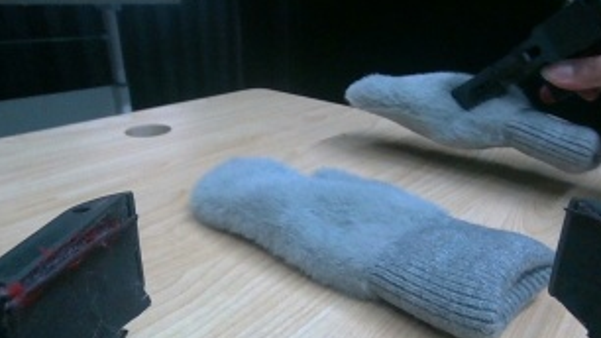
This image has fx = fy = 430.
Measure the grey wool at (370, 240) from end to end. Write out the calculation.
Physical span ≈ 21.0 cm
Endpoints: (202, 177), (530, 300)
Span in the image = sqrt((530 - 202)^2 + (300 - 177)^2) = 350 px
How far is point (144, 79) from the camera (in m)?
1.714
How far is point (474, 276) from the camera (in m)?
0.184
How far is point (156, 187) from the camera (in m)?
0.342
